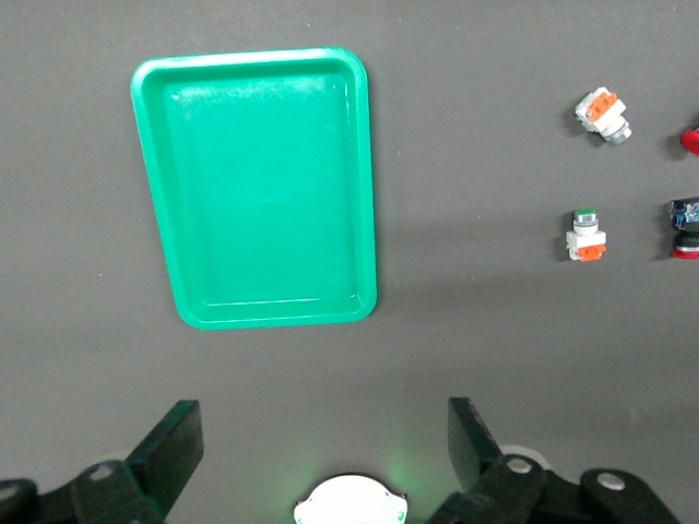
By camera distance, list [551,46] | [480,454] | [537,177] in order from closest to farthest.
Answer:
[480,454]
[551,46]
[537,177]

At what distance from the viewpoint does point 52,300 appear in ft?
1.891

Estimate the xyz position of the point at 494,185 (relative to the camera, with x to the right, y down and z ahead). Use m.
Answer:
(0.178, -0.103, 0.533)

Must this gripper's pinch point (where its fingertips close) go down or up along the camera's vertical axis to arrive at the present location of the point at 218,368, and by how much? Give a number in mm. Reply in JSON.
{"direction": "down", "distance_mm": 86}

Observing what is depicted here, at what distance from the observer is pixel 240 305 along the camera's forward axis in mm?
578

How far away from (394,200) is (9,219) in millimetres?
494

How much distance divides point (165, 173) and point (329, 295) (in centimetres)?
25.5

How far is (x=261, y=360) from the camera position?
24.12 inches

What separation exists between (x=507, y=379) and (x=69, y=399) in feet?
2.158

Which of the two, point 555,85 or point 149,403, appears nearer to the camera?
point 555,85

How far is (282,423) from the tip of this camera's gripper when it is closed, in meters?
0.527

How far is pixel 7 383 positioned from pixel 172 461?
68.1cm

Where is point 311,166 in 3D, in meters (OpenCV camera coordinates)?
(-0.050, -0.123, 0.521)

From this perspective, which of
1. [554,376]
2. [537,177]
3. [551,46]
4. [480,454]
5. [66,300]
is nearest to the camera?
[480,454]

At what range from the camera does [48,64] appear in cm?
47.9

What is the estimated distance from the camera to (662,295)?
0.588 metres

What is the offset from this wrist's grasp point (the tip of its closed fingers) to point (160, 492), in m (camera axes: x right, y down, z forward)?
(-0.045, 0.002, -0.045)

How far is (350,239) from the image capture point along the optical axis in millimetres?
551

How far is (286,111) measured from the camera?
499 mm

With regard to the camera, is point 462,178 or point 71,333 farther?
point 71,333

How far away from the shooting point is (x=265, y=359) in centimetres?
61.2

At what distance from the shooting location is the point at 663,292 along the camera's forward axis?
0.587 metres

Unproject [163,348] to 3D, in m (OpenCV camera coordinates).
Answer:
(-0.272, 0.118, 0.604)

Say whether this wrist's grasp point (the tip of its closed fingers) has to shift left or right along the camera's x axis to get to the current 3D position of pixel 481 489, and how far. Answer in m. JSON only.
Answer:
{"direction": "right", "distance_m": 0.039}

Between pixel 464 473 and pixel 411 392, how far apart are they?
1.723 feet

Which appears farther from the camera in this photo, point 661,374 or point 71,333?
point 661,374

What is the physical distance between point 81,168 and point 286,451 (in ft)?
1.633
